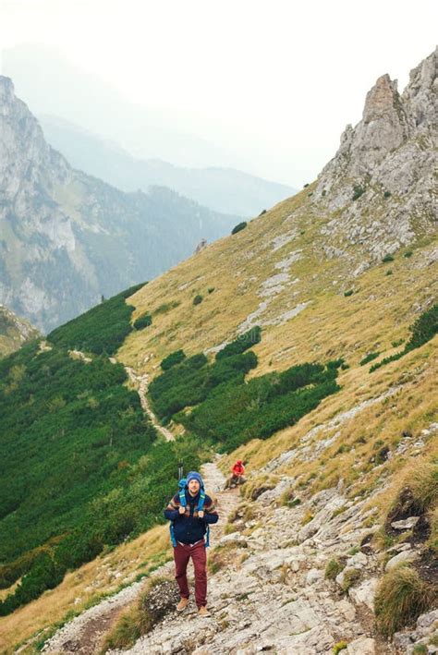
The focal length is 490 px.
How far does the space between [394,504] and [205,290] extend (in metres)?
57.4

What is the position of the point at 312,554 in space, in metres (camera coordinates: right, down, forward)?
(2.20, 5.32, 11.46)

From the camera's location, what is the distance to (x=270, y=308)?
53.4 m

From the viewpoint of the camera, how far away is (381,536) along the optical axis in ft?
33.1

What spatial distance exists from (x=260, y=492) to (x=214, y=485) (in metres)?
4.99

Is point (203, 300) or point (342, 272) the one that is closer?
point (342, 272)

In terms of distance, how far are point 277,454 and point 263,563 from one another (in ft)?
33.9

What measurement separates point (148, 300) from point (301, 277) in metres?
30.4

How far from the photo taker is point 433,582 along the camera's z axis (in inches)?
311

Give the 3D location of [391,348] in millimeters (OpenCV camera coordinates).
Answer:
(10288, 1269, 29234)

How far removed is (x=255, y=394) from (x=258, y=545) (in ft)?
70.8

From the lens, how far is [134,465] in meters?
33.0

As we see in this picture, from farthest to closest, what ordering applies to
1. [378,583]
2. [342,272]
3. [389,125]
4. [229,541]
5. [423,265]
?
[389,125]
[342,272]
[423,265]
[229,541]
[378,583]

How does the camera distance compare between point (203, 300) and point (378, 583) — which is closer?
point (378, 583)

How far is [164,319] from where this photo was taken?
6662 cm

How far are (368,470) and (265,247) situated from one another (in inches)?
2213

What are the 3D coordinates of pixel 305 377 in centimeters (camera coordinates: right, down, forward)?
(590, 341, 3344)

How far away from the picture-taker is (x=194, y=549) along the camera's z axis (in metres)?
10.8

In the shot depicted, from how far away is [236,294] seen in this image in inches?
2418

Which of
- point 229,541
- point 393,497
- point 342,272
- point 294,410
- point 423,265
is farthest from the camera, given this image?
point 342,272

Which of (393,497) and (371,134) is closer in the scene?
(393,497)

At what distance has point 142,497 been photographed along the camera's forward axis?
24375 mm

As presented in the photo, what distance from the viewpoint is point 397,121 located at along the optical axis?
61.6m
